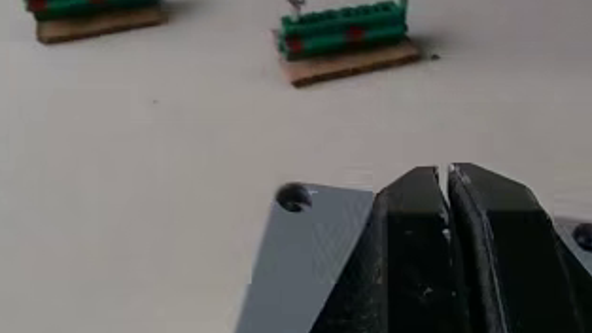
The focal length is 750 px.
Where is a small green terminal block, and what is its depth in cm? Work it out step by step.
Position in the image: (341, 29)
Opposite edges: (280, 29), (407, 25)
Size in pixels = sqrt((407 - 280)^2 + (29 - 25)^2) = 127 px
Actual size ≈ 4.5 cm
Distance = focal length * actual size / size in pixels = 750 * 4.5 / 127 = 26.6 cm
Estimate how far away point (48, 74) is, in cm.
25.7
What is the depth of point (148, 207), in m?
0.219
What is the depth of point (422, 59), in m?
0.271
